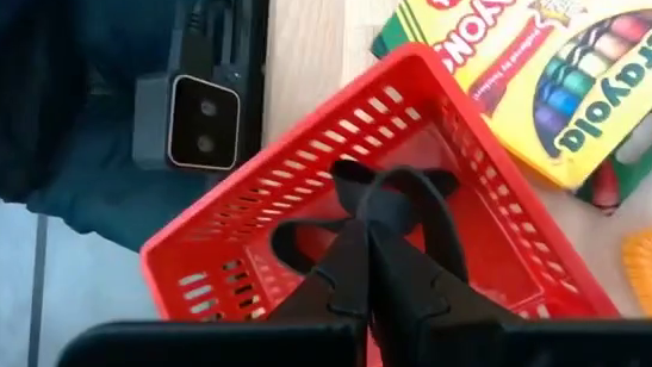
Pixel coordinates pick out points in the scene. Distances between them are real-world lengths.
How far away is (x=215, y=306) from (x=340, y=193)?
0.275ft

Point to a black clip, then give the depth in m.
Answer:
[389,193], 0.152 m

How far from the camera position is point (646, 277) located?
0.137 metres

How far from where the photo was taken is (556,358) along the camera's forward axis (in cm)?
3.4

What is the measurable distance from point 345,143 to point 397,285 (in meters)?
0.097

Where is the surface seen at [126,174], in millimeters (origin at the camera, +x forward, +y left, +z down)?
(534, 273, -12)

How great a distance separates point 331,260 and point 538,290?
117mm

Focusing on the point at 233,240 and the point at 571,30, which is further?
the point at 233,240

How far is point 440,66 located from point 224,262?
0.142 metres

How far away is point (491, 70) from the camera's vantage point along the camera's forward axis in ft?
0.466

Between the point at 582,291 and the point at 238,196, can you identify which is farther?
the point at 238,196

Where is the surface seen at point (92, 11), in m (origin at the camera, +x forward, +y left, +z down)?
(0.534, 0.325, -0.240)

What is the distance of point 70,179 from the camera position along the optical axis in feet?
1.838

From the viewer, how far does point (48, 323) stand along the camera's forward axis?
5.005 feet

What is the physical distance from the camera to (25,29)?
0.499 meters

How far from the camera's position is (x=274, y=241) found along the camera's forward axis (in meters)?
0.188

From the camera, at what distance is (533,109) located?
136mm

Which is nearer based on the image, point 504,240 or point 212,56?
point 504,240
